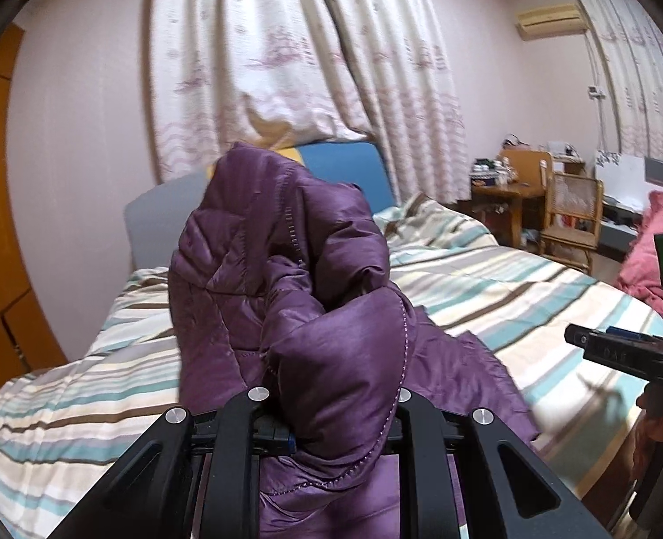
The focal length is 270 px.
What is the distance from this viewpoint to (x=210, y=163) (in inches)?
43.00

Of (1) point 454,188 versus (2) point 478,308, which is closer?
(2) point 478,308

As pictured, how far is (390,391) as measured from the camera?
0.238 ft

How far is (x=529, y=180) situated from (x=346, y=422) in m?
2.19

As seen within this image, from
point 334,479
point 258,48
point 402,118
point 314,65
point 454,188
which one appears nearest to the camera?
point 334,479

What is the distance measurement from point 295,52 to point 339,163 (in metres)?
0.60

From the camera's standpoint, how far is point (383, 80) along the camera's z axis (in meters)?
1.12

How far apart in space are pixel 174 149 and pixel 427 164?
1275 mm

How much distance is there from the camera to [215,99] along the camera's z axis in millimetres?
978

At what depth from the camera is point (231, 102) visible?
0.95 m

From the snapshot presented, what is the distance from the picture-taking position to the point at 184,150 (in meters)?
1.03

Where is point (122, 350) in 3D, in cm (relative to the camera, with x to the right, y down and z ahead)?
(-42.9, 16.3, 42.1)

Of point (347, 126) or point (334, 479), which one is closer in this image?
point (334, 479)

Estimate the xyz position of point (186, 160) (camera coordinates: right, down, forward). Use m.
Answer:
(-0.661, -0.501, 1.053)

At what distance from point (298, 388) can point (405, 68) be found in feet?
5.18

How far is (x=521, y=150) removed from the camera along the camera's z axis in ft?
5.15

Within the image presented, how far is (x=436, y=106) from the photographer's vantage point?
1250 millimetres
